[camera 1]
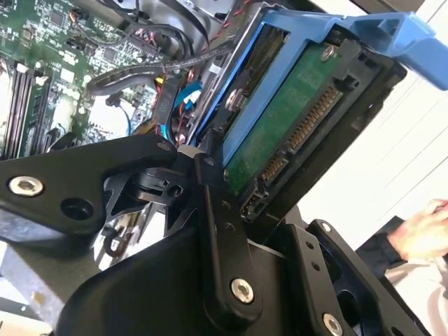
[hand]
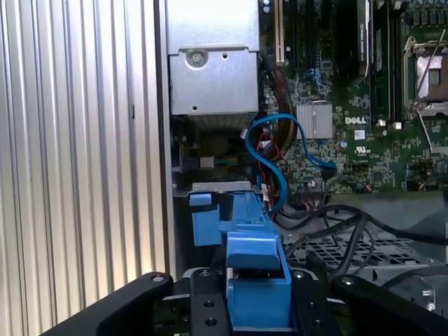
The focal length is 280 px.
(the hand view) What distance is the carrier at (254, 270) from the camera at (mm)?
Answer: 112 mm
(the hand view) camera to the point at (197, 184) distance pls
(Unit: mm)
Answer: 212 mm
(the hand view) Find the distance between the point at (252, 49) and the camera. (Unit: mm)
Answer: 197 mm
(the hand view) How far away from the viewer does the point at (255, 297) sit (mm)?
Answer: 104 mm
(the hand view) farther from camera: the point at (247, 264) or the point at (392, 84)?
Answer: the point at (392, 84)
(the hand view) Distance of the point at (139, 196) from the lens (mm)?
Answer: 364 mm
